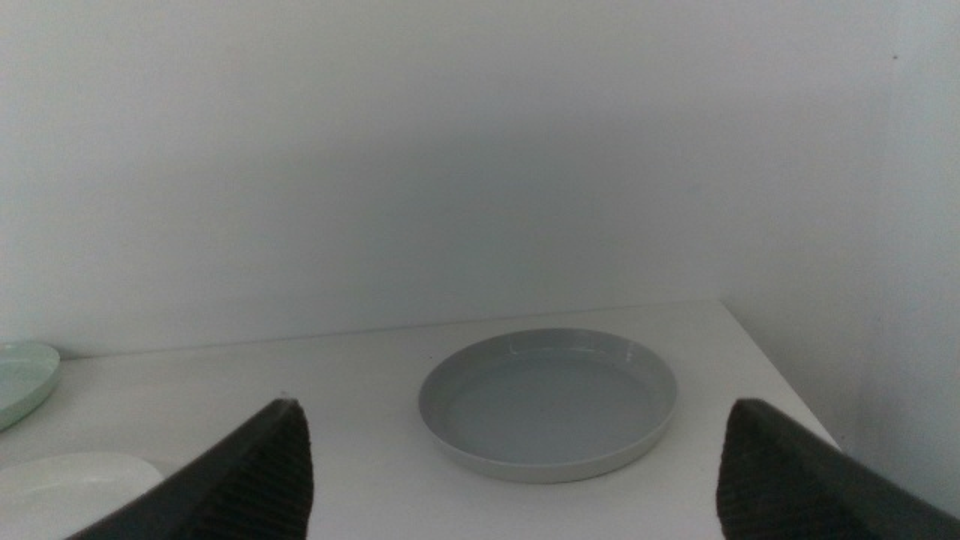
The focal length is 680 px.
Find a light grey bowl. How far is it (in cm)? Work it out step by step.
Pixel: (548, 402)
Edge pixels: (419, 405), (672, 405)
Span in pixels = 672 − 419 = 253 px
Physical span ≈ 18.0 cm
Distance = focal length × physical span ÷ span in pixels = 680 × 18.0 ÷ 253 = 48.4 cm
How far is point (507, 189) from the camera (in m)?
0.610
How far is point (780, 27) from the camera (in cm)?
56.2
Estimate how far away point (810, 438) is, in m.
0.100
